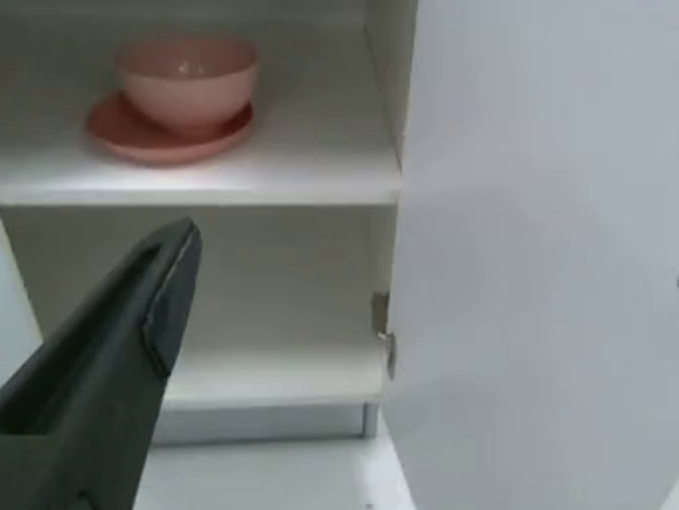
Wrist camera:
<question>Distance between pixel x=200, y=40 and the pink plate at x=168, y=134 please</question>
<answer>roughly 13.2 centimetres</answer>
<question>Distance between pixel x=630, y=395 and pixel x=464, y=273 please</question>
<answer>roughly 20.2 centimetres</answer>
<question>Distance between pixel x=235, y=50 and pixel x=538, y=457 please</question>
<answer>roughly 50.1 centimetres</answer>
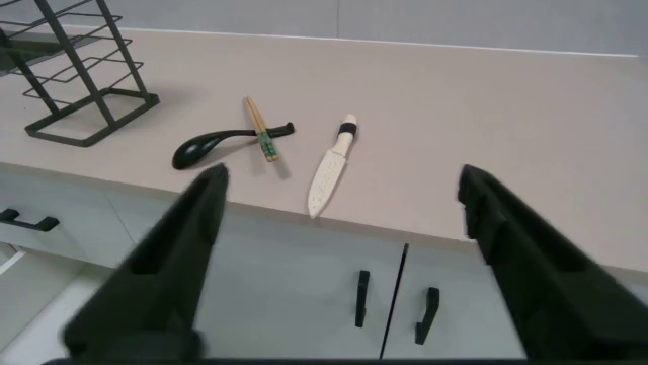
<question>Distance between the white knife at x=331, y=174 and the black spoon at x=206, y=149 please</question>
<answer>roughly 15.4 centimetres</answer>
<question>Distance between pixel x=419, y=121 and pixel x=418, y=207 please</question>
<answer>roughly 18.1 centimetres</answer>
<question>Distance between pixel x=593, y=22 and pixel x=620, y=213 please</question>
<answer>roughly 56.0 centimetres</answer>
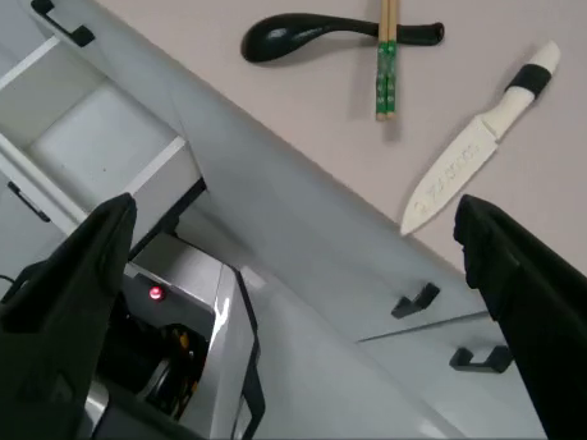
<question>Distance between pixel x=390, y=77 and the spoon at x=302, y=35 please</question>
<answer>roughly 7.6 centimetres</answer>
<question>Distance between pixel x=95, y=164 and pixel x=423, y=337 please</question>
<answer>roughly 62.4 centimetres</answer>
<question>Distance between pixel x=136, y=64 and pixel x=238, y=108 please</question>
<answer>roughly 18.2 centimetres</answer>
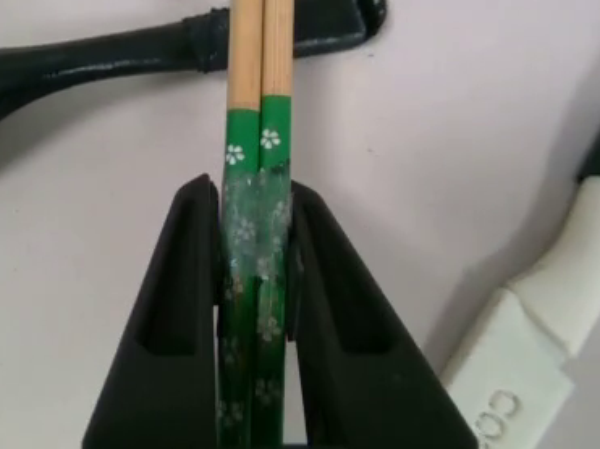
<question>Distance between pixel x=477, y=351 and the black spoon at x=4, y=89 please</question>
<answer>roughly 13.6 centimetres</answer>
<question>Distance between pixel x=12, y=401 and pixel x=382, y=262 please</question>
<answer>roughly 10.8 centimetres</answer>
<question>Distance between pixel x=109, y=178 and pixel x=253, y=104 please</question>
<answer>roughly 5.0 centimetres</answer>
